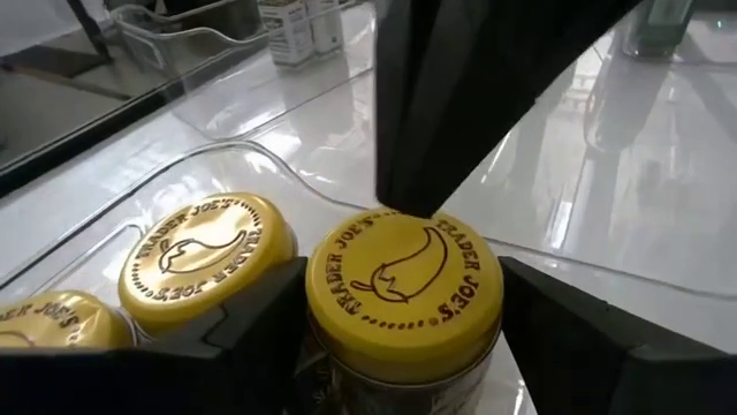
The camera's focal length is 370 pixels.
yellow-lidded jars (x, y)	(403, 289)
